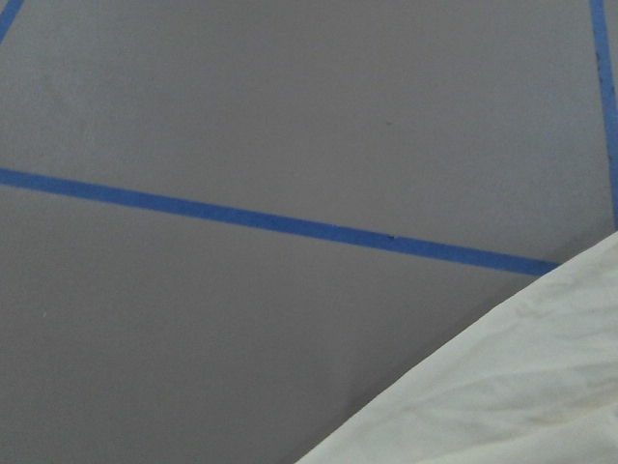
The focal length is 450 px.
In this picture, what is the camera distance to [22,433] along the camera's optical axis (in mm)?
208

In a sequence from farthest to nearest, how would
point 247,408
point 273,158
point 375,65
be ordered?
point 375,65, point 273,158, point 247,408

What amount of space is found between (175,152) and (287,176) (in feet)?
0.223

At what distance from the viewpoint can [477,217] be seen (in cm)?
26.0

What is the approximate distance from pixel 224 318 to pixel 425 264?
112mm

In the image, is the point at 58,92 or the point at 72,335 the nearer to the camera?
the point at 72,335

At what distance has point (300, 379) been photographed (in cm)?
22.3

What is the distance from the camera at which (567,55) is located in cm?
31.0

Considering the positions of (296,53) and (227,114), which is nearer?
(227,114)

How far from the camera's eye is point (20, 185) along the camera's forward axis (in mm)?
253

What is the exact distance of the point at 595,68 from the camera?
0.307 m

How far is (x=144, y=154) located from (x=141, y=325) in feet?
0.331

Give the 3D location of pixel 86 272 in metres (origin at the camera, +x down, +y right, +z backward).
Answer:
(0.020, -0.118, -0.237)

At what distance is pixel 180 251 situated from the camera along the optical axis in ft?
0.799

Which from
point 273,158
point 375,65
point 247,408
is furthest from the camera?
point 375,65

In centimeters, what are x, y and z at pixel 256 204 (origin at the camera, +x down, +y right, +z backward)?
(-1.7, -3.0, -25.6)

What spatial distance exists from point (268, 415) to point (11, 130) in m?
0.223

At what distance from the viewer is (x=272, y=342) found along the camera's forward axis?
0.228 metres

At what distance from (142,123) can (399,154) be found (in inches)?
6.18

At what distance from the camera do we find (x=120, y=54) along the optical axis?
0.290m

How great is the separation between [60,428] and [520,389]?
0.730 feet

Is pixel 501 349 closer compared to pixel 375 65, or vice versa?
pixel 501 349

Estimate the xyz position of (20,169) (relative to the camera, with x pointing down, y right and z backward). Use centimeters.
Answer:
(-3.7, -16.6, -25.7)
